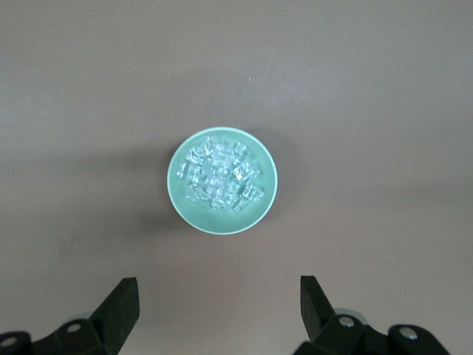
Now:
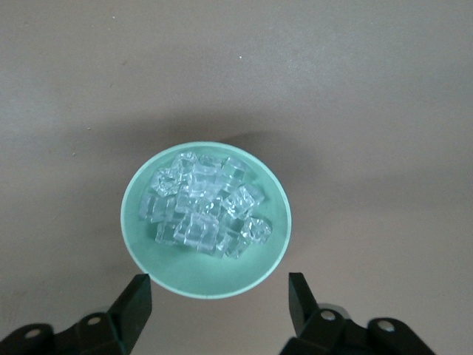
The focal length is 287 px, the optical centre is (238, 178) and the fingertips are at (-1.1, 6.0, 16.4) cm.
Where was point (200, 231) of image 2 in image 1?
[216, 191]
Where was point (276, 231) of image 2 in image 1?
[266, 194]
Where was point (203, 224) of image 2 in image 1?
[218, 185]
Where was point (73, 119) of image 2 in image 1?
[135, 110]
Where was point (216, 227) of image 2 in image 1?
[227, 188]
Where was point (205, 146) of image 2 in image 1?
[226, 131]
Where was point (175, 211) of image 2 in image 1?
[200, 176]
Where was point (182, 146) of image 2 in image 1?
[209, 130]
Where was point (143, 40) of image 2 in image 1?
[187, 63]
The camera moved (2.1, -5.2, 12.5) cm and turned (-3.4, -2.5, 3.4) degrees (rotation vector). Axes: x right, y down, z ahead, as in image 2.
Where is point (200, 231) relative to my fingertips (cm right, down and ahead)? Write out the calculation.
In image 1: (216, 191)
Lens distortion: small
Corrected for the turn = (216, 191) rotated by (3.4, 2.5, -3.4) degrees = (229, 175)
Disparity in y = 175 − 231 = -56 px
Pixels from centre = 175 − 178 = -3 px
Depth = (focal length × move down − pixels from centre × move ahead) / disparity = (287 × (-5.2) − (-3) × 12.5) / (-56) = (-1492.4 − (-37.5)) / (-56) = -1454.9 / (-56) = 26.0 cm
Right of the camera = (x − centre x) × depth / focal length = (200 − 238) × 26.0 / 287 = -3.4 cm
Down from the camera = (y − centre y) × depth / focal length = (231 − 178) × 26.0 / 287 = 4.8 cm
From the fingertips = (right, down, depth) − fingertips = (-3.4, 4.8, 26.0) − (-1.1, 6.0, 16.4) = (-2.3, -1.2, 9.6) cm
If I closed now, would that point be between the fingertips? no
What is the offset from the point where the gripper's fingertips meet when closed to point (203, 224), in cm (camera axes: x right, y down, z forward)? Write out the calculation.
In image 1: (218, 185)
Lens distortion: small
Corrected for the turn = (218, 185) rotated by (3.4, 2.5, -3.4) degrees = (230, 169)
Disparity in y = 169 − 224 = -55 px
Pixels from centre = 169 − 178 = -9 px
Depth = (focal length × move down − pixels from centre × move ahead) / disparity = (287 × (-5.2) − (-9) × 12.5) / (-55) = (-1492.4 − (-112.5)) / (-55) = -1379.9 / (-55) = 25.1 cm
Right of the camera = (x − centre x) × depth / focal length = (203 − 238) × 25.1 / 287 = -3.1 cm
Down from the camera = (y − centre y) × depth / focal length = (224 − 178) × 25.1 / 287 = 4.0 cm
From the fingertips = (right, down, depth) − fingertips = (-3.1, 4.0, 25.1) − (-1.1, 6.0, 16.4) = (-2.0, -2.0, 8.7) cm
If I closed now, would that point be between the fingertips? no
